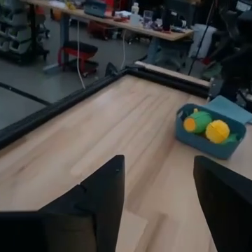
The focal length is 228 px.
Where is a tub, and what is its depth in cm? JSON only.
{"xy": [202, 143], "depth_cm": 49.8}
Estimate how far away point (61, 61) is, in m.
2.862
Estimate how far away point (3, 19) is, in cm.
252.3
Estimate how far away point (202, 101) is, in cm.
75.3
